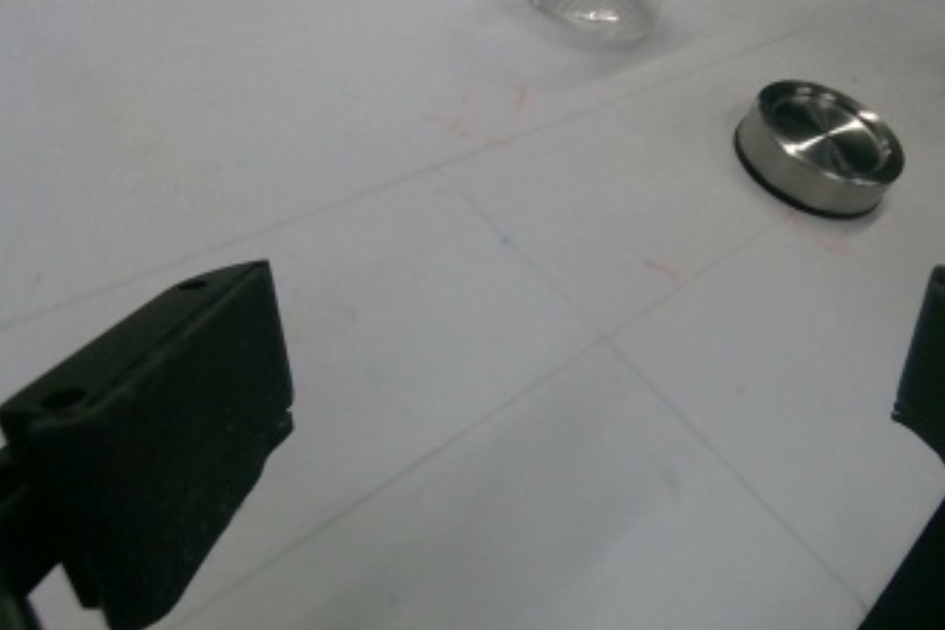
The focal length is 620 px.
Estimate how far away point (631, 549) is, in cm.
16.4
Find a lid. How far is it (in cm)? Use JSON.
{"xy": [818, 129], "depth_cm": 27.4}
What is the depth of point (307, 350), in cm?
17.6
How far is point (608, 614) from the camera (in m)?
0.154
